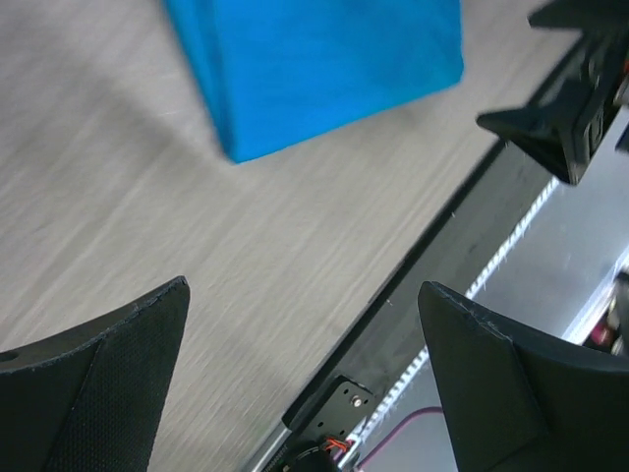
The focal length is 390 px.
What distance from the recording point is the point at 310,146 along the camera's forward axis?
0.268 metres

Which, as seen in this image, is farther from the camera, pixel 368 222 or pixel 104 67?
pixel 368 222

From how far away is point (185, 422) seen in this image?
0.967 ft

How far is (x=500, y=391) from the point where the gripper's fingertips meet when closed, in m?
0.078

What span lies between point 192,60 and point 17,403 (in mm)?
185

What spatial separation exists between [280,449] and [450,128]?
33.9cm

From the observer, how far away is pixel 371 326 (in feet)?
1.236

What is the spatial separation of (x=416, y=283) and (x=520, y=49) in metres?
0.239

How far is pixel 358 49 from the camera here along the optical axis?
0.236m

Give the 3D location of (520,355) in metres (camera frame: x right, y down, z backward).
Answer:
(0.043, 0.025, -0.080)

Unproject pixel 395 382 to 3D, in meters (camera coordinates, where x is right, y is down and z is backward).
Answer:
(0.090, 0.161, -0.430)

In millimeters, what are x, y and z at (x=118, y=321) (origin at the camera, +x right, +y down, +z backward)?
(-51, 22, -100)

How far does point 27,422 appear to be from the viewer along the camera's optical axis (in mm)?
64

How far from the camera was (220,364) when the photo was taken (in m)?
0.294

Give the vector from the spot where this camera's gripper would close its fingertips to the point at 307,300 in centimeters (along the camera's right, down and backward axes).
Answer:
(-0.3, 3.3, -16.9)

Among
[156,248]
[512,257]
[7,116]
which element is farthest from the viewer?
[512,257]

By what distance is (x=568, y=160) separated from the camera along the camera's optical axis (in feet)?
0.684

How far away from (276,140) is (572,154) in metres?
0.161

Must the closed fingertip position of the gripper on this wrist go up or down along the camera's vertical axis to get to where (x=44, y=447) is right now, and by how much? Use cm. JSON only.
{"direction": "down", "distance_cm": 1.9}

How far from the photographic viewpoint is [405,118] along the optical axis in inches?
12.02

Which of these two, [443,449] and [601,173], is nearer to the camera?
[601,173]

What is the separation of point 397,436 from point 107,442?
46.3 centimetres

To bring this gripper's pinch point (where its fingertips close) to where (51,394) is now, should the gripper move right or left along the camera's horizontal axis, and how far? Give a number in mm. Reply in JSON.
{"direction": "left", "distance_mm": 45}

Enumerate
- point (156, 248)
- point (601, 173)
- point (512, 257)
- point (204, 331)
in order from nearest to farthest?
1. point (156, 248)
2. point (204, 331)
3. point (512, 257)
4. point (601, 173)

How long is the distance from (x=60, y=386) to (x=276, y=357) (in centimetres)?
26.1

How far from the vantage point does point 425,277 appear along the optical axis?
393 millimetres

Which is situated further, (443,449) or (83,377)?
(443,449)
